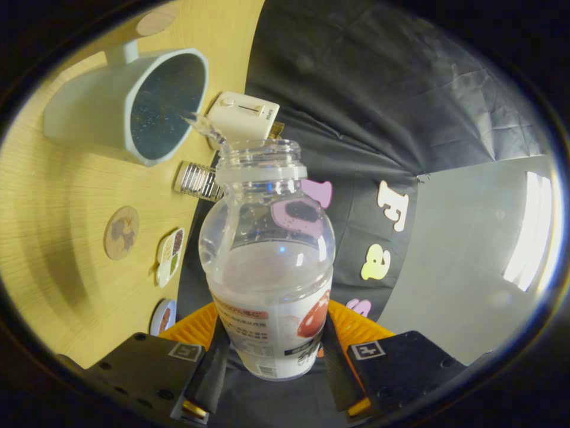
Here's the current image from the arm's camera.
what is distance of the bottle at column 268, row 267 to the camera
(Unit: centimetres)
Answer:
7.5 centimetres
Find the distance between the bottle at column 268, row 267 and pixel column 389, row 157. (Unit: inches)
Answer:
51.1 inches
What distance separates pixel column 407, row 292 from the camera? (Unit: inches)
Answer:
47.2 inches
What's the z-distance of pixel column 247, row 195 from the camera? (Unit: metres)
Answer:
0.080 metres
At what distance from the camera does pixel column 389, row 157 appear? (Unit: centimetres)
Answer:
108.4 centimetres
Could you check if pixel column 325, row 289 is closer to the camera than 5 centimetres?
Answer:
no
